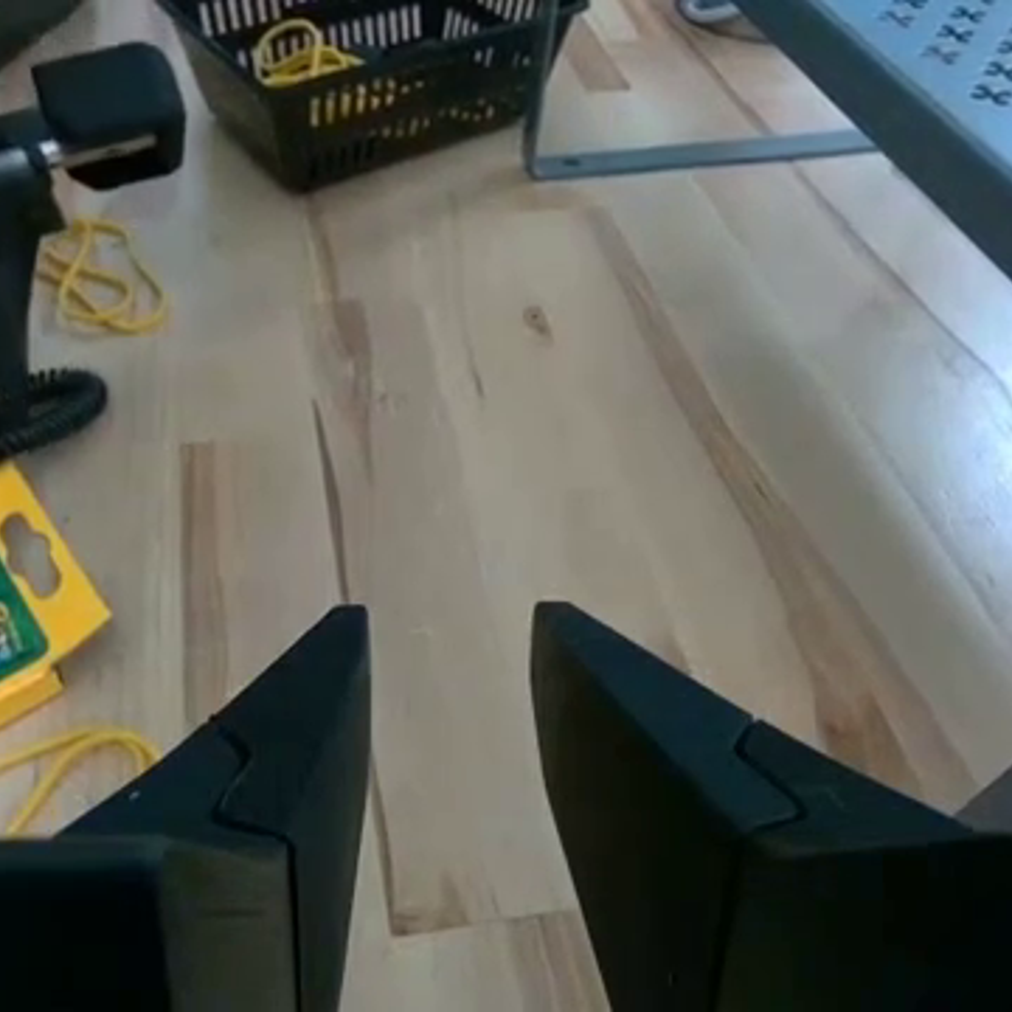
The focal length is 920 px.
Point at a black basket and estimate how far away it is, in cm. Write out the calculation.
Position in the image: (434, 88)
Edge pixels: (206, 95), (532, 95)
Span in pixels = 532 − 206 = 326 px
Actual span ≈ 14.2 cm
Distance = focal length × actual span / span in pixels = 920 × 14.2 / 326 = 40.1 cm
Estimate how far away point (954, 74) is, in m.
0.164
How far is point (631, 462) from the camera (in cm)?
28.5
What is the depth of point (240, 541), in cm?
26.5
